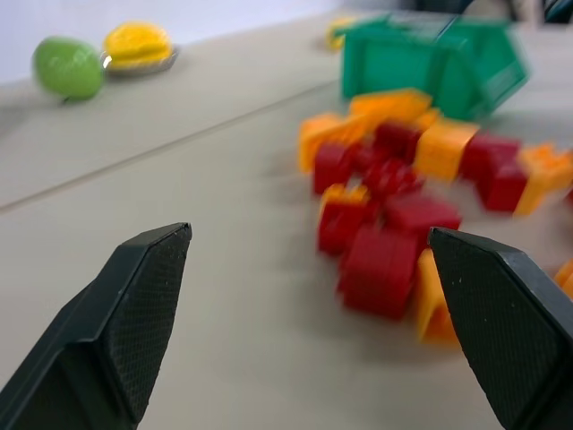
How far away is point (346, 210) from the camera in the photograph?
0.200 metres

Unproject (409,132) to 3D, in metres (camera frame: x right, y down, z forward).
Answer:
(0.090, -0.062, 0.259)

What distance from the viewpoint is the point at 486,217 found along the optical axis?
232 millimetres

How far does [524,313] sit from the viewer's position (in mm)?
63

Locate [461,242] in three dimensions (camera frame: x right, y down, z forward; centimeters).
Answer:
(4.3, 0.6, 8.7)

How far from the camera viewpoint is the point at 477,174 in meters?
0.251

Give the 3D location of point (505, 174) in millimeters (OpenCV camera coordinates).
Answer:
(139, -27, 222)

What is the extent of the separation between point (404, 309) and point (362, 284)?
0.084ft

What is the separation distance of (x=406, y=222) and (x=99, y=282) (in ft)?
0.505

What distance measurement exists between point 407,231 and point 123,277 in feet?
0.489

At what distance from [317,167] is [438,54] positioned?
180mm

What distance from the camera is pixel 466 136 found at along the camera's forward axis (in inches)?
10.04

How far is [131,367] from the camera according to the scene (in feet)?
0.210

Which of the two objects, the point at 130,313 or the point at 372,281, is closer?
the point at 130,313

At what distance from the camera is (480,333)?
0.251 ft

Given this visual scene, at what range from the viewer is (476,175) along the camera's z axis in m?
0.251

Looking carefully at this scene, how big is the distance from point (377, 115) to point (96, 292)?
0.274 meters

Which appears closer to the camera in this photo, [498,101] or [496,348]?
[496,348]

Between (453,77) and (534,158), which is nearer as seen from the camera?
(534,158)

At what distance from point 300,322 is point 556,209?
0.194 metres

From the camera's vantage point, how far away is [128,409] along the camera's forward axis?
6.5 cm

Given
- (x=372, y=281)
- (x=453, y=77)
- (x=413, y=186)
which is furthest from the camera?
(x=453, y=77)

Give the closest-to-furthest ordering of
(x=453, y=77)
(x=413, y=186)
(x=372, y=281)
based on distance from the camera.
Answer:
(x=372, y=281), (x=413, y=186), (x=453, y=77)
